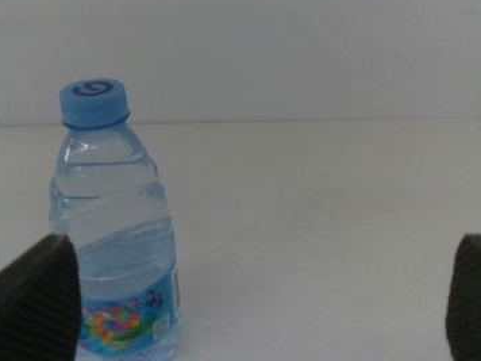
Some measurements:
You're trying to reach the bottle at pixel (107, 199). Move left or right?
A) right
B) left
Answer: B)
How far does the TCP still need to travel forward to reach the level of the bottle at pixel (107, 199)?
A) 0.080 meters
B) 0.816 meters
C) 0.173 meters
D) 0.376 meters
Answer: C)
